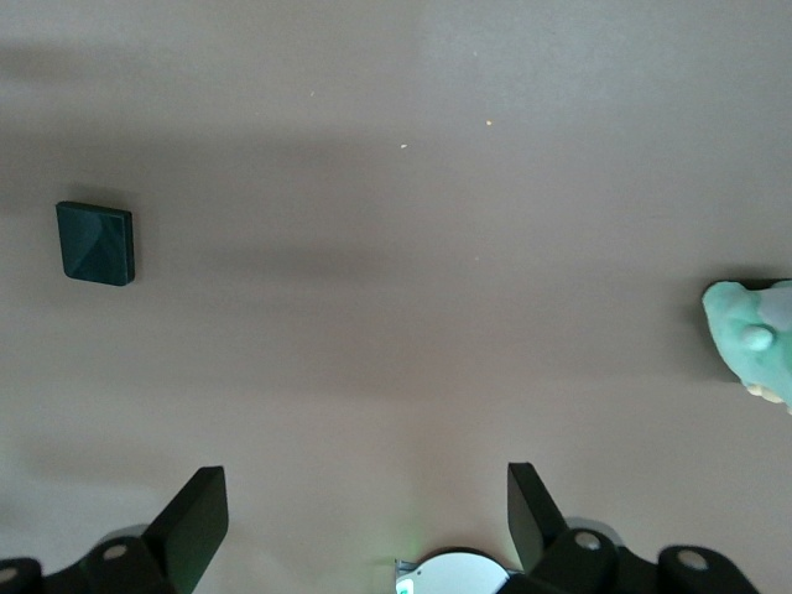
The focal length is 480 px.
Which piece, left or right, would the post cap at (95, 243) land in if the picture were sliced top to bottom at a point between the green plush toy and the post cap at (95, 243)?
Left.
If the green plush toy were packed so it is in the same image column as the post cap at (95, 243), would that mean pushing it left?
Yes.
